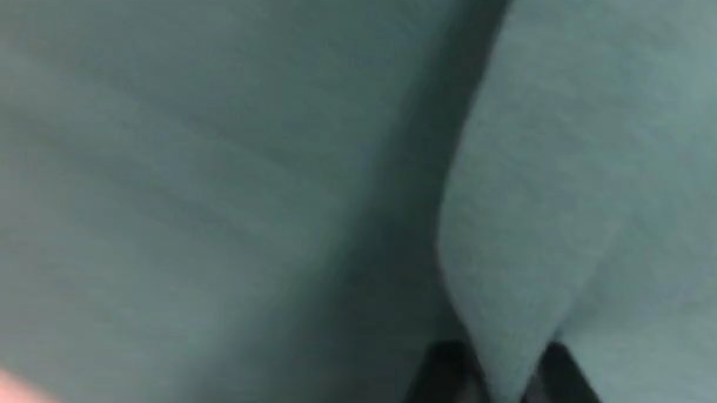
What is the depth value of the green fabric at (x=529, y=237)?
4.8 inches.
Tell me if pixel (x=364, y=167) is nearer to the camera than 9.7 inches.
Yes.
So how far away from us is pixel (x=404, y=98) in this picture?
4.6 inches.
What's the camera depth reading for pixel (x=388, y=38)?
4.5 inches.
